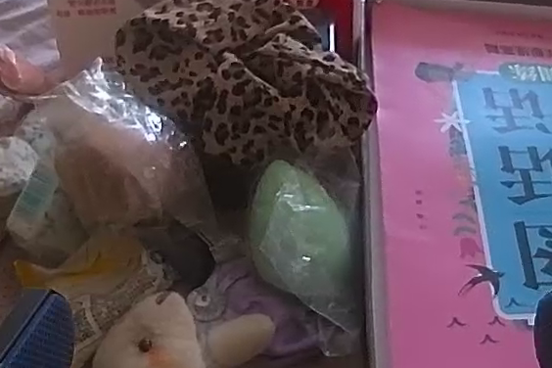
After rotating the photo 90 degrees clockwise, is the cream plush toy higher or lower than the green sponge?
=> higher
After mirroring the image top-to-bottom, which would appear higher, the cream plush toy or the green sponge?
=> the cream plush toy
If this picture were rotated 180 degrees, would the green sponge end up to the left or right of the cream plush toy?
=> left
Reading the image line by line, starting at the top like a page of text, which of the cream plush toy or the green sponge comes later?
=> the cream plush toy
